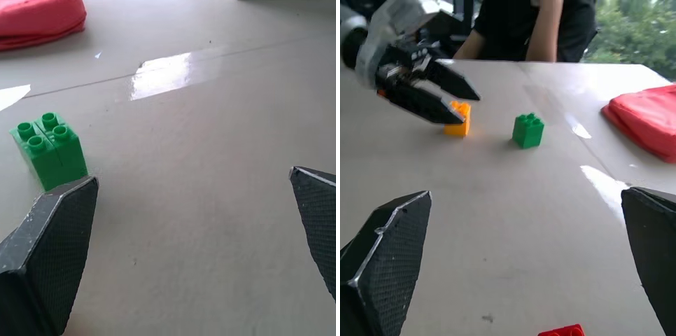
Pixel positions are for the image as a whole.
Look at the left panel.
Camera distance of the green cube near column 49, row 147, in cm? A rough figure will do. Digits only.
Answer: 16
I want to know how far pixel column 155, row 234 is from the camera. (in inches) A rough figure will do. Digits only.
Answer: 7
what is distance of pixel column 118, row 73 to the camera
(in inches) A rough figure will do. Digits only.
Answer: 12
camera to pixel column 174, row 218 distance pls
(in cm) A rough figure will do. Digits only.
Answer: 18
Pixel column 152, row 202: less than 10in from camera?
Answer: yes
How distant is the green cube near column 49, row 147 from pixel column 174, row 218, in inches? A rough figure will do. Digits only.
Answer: 4
